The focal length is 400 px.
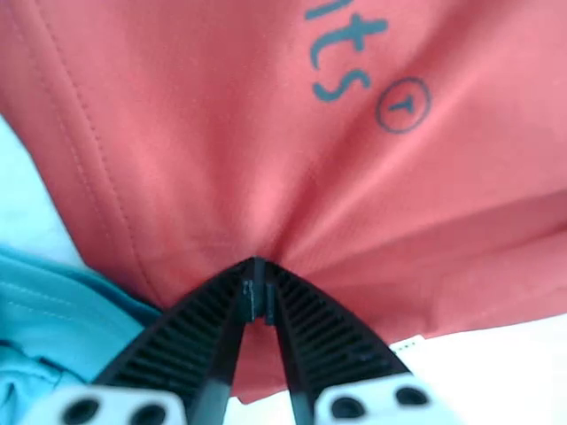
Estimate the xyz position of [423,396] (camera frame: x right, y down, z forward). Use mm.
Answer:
(26, 34, 75)

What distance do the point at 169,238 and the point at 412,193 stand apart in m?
0.07

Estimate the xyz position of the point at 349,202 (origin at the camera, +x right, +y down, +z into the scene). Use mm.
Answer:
(19, -3, 118)

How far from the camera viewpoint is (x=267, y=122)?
0.11 metres

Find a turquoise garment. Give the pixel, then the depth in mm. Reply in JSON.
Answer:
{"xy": [53, 300], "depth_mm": 120}

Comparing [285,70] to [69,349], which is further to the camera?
[69,349]

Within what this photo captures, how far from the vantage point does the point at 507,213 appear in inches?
5.12

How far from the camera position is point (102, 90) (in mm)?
102

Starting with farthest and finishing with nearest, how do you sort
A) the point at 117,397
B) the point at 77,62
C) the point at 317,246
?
the point at 317,246 > the point at 77,62 > the point at 117,397

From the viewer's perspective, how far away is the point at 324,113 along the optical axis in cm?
11.3

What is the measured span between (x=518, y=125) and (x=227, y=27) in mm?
87

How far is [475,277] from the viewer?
137 mm

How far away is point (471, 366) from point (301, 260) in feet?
0.25

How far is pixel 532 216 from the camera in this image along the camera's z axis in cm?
13.1

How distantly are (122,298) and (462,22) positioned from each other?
12.4cm

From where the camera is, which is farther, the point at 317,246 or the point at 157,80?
the point at 317,246

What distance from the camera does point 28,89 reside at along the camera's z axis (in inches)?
3.98

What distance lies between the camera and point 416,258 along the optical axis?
13.2 cm
